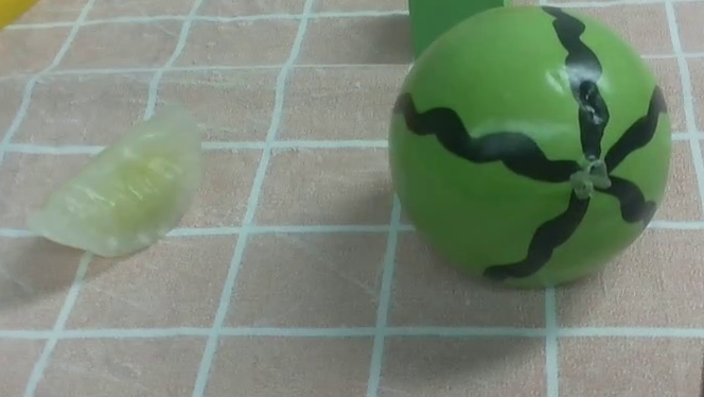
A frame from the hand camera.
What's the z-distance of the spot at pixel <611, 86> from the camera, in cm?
23.4 cm.
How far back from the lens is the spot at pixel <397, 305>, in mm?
287 mm.
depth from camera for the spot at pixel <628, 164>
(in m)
0.237 m.
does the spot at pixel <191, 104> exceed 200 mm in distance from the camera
Yes.
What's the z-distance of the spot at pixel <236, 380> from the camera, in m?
0.278 m.
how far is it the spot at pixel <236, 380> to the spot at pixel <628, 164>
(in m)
0.125 m.
